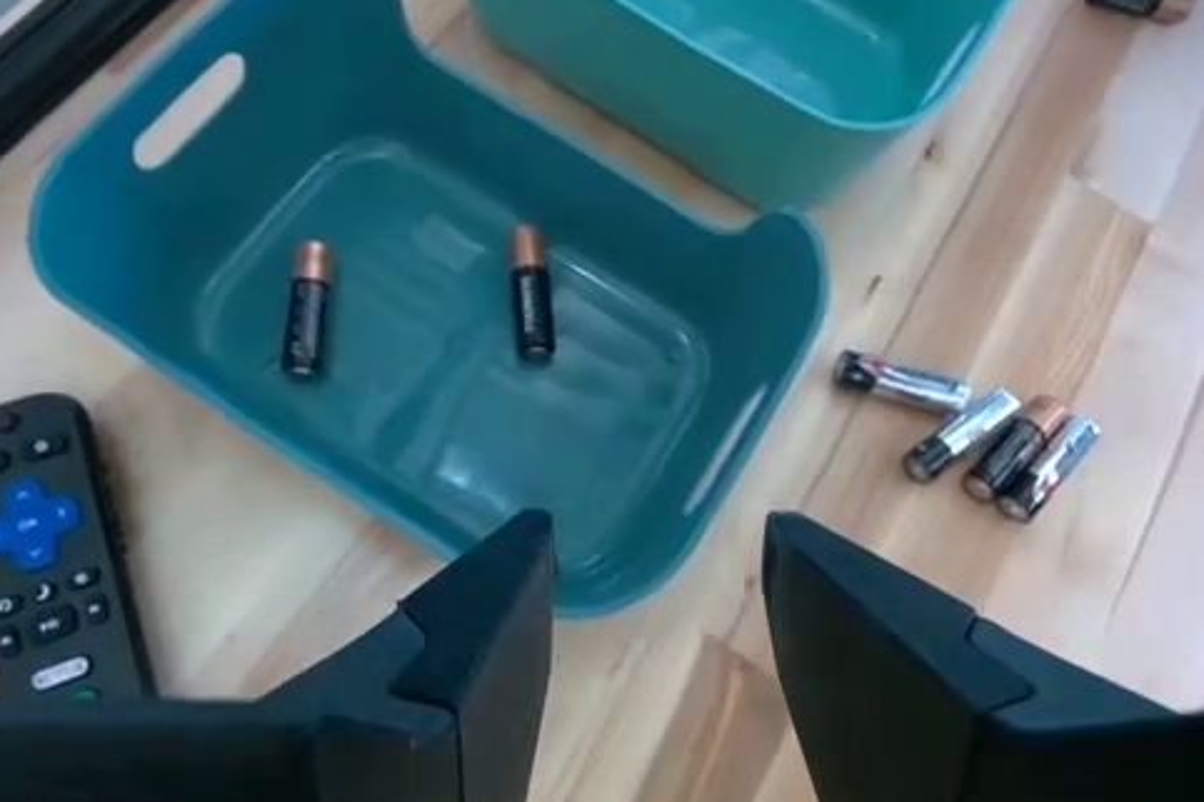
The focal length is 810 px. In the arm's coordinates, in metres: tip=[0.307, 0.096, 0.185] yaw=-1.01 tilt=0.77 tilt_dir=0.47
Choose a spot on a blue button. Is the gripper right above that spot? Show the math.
Blue button: pixel (36, 543)
Spot straight below the gripper: (577, 686)
Gap right in the image: about -0.167 m
Gap up in the image: about 0.037 m
Image right, in the arm's axes = (cos(yaw), sin(yaw)) = (cos(-1.01), sin(-1.01)) = (0.532, -0.847)
Image up, in the arm's axes = (-sin(yaw), cos(yaw)) = (0.847, 0.532)
Move = gap right * image right + gap up * image up = -0.167 * (0.532, -0.847) + 0.037 * (0.847, 0.532) = (-0.058, 0.161) m
Target = tip + move = (0.307, 0.096) + (-0.058, 0.161) = (0.249, 0.257) m
Length of the move = sqrt((-0.058)^2 + 0.161^2) = 0.171 m
Lined up (within 0.02 m)? 0.171 >= 0.02, so no
